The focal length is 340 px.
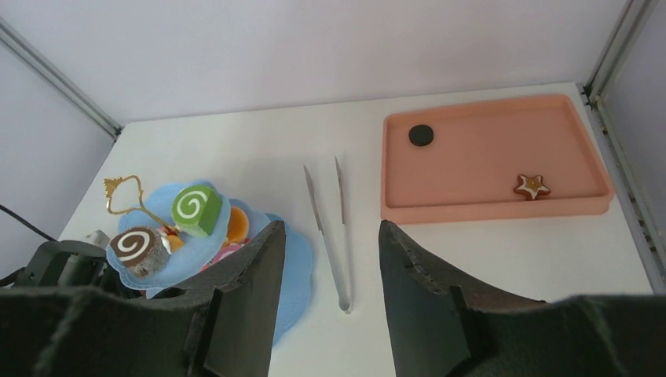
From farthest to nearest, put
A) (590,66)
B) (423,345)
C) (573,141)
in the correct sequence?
(590,66) → (573,141) → (423,345)

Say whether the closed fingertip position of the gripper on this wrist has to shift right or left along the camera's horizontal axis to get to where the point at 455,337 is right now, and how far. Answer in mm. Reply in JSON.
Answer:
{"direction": "right", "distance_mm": 22}

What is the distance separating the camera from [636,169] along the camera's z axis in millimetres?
554

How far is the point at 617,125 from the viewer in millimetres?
606

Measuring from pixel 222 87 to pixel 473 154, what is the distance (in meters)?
0.576

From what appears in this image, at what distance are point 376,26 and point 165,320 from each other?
66.9cm

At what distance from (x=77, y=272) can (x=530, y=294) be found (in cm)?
59.7

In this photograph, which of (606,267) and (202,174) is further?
(202,174)

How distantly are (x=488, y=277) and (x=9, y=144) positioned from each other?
39.22 inches

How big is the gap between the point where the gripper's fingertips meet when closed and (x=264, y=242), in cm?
4.4

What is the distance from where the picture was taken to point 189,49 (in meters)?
0.717

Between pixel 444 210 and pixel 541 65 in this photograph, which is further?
pixel 541 65

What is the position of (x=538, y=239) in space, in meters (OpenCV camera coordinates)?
(0.309, 0.077, 0.513)

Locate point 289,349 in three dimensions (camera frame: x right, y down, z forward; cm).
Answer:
(-7.0, 24.4, 51.3)

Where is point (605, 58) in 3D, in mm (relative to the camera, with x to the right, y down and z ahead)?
(496, -239, 614)

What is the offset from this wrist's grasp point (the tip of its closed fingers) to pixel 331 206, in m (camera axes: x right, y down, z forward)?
(-0.006, 0.017, 0.482)

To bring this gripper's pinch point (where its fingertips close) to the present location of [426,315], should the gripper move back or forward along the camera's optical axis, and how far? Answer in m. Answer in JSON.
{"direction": "back", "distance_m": 0.075}

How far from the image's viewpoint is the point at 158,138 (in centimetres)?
86.8

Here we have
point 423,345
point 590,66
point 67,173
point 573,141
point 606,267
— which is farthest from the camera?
point 67,173

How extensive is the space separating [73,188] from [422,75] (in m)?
0.903

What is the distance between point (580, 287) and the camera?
18.32 inches

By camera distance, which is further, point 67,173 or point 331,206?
point 67,173

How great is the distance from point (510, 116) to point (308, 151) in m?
0.401

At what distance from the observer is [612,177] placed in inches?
21.99

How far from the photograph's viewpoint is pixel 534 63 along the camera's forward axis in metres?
0.646

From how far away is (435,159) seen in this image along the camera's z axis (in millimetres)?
618

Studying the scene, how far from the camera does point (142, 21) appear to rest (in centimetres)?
67.3
